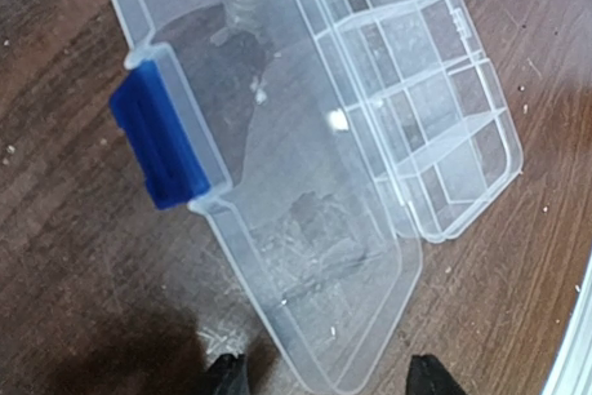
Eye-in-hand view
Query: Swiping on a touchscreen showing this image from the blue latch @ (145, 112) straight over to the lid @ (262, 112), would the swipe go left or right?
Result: right
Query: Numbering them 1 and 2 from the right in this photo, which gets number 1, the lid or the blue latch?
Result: the lid
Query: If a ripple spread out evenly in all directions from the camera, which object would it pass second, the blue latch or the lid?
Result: the lid
